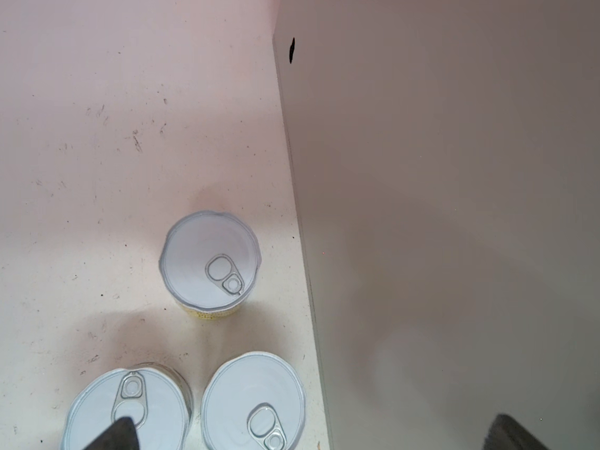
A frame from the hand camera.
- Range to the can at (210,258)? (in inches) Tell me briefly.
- It's about 10.6 in away.
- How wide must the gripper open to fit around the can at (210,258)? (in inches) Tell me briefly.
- Approximately 2.8 in.
